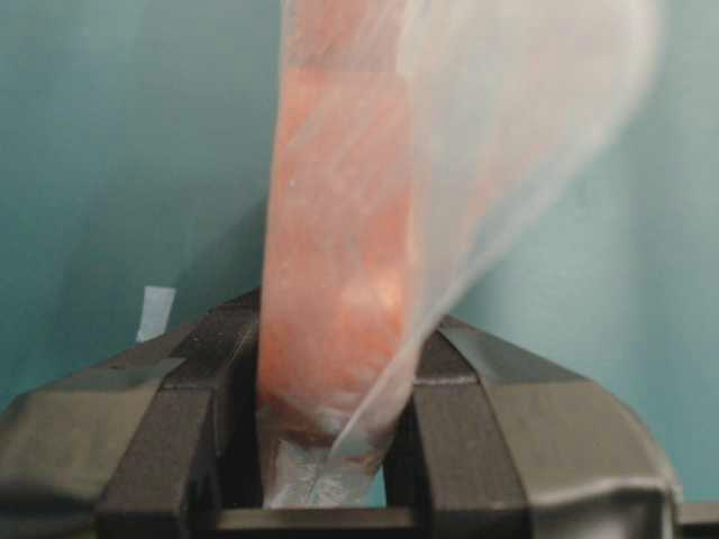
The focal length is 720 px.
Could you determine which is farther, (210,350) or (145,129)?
(145,129)

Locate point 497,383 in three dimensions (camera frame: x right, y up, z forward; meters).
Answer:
(0.019, -0.015, 0.088)

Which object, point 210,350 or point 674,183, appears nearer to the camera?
point 210,350

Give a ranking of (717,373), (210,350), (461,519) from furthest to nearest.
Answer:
(717,373) → (210,350) → (461,519)

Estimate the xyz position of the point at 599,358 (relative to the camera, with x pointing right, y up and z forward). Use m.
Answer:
(0.069, -0.026, 0.195)

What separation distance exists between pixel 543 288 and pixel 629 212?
4.1 cm

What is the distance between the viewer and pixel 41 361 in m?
0.176

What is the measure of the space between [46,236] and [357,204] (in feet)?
0.409

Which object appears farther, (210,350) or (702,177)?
(702,177)

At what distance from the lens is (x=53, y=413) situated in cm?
8.2

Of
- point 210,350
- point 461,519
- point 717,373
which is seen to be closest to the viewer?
point 461,519

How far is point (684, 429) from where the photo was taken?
7.43 inches

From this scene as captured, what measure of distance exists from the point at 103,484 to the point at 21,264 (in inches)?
5.35

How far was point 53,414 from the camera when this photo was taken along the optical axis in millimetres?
82

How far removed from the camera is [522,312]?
0.655ft

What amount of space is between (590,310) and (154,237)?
12.3 cm

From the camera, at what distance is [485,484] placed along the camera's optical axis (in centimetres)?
7.1

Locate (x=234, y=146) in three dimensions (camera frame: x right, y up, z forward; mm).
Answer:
(-33, 35, 211)

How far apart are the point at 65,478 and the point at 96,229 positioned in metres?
0.136

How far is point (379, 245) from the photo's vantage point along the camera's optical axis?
0.334 feet

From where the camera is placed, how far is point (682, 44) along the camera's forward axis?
0.820ft

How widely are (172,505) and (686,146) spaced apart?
0.715 ft

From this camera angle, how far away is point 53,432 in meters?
0.078
